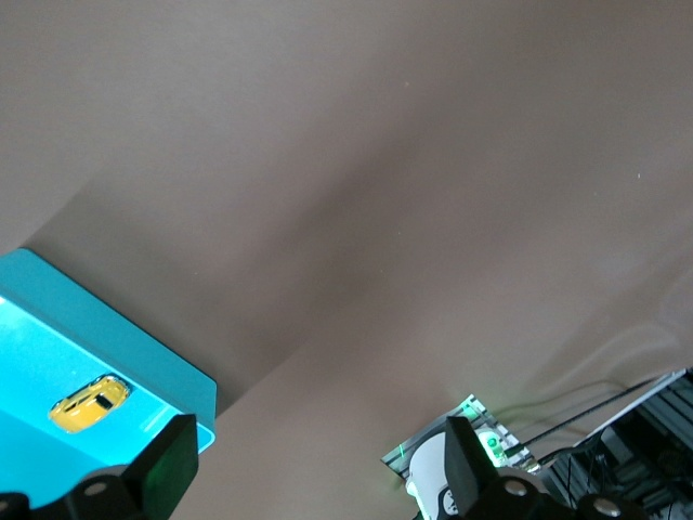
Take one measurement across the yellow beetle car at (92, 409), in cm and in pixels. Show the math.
Real size ≈ 4.8 cm
Endpoints: (81, 389), (99, 420)
Apparent size = sqrt((99 - 81)^2 + (420 - 389)^2) = 36 px
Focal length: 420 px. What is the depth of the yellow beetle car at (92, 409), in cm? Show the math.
Depth = focal length * real size / apparent size = 420 * 4.8 / 36 = 56.0 cm
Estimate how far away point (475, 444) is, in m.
0.128
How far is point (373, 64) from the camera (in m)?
0.475
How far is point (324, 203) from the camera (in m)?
0.529
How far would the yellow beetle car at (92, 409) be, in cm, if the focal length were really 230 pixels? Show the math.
Depth = focal length * real size / apparent size = 230 * 4.8 / 36 = 30.7 cm
